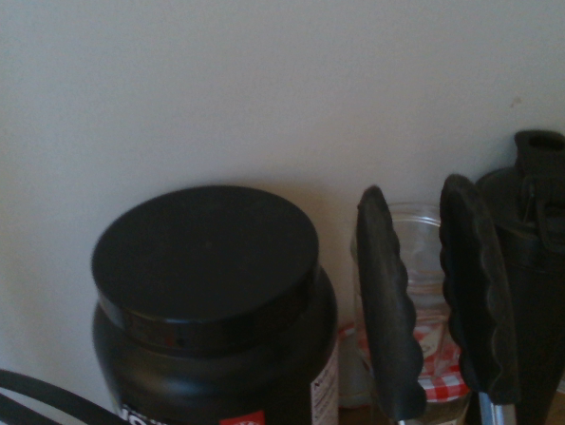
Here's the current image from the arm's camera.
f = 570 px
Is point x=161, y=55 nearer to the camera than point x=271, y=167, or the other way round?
point x=161, y=55
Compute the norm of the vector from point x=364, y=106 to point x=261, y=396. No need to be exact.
18 cm
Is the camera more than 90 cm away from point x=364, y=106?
no
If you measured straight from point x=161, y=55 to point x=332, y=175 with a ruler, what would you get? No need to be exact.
13 cm
